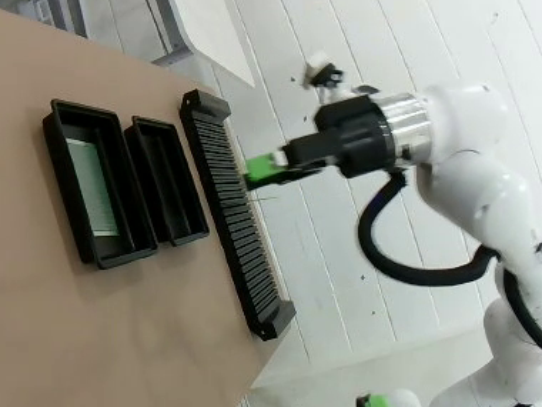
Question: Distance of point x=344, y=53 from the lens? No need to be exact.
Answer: Somewhere near 204 cm.

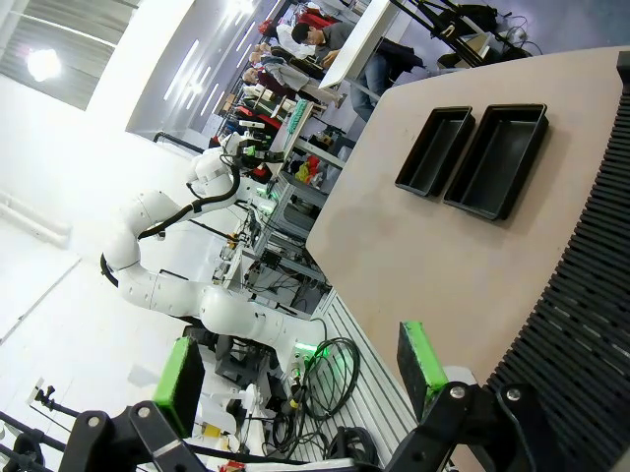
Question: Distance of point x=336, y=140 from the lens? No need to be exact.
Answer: Somewhere near 330 cm.

